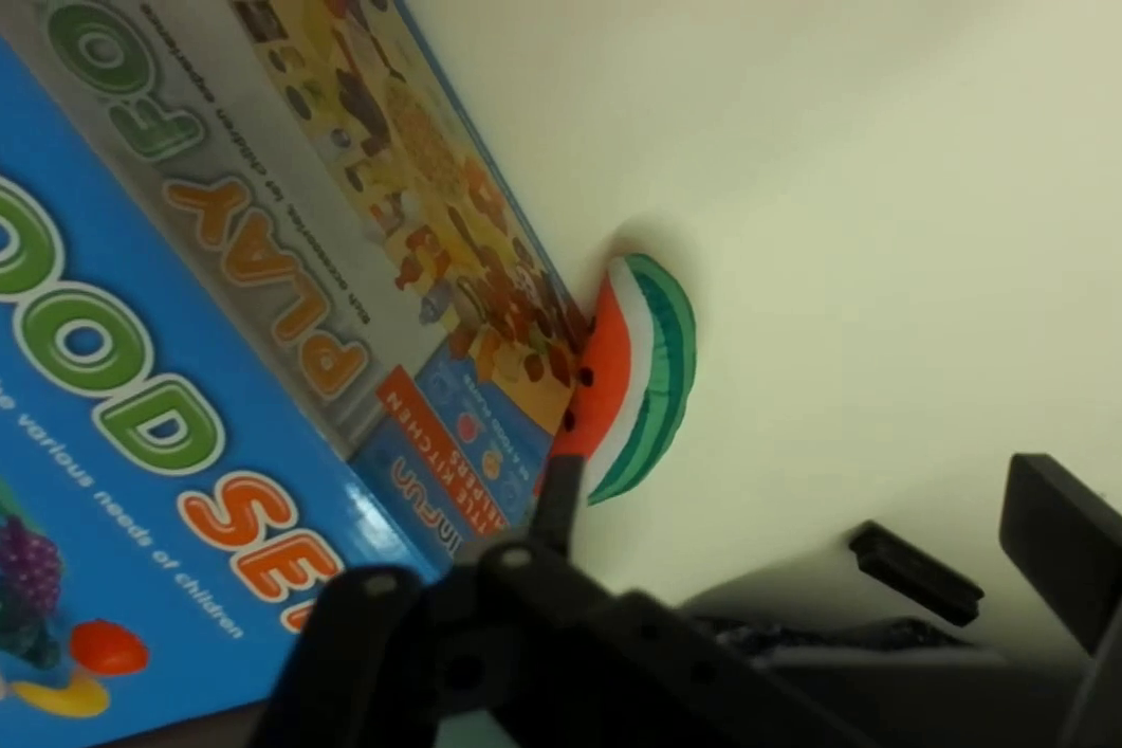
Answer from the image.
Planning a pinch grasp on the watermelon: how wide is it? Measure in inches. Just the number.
1.8
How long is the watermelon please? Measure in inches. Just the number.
4.2
